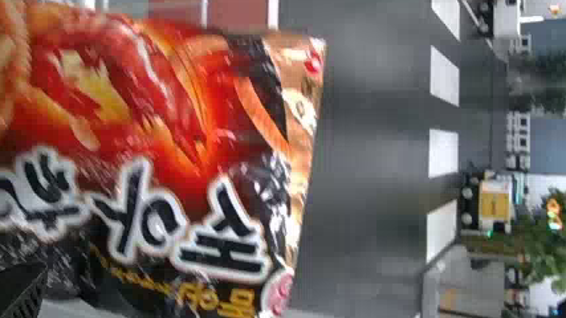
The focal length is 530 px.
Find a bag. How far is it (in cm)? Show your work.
Position in the image: (131, 157)
Opposite edges: (55, 294), (101, 12)
Size in pixels = √((101 - 55)² + (294 - 12)²) = 286 px
Real size ≈ 13.3 cm
Depth = focal length · real size / size in pixels = 530 · 13.3 / 286 = 24.6 cm
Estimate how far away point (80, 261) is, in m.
0.233
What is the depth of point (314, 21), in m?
2.964
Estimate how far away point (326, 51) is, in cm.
311.6
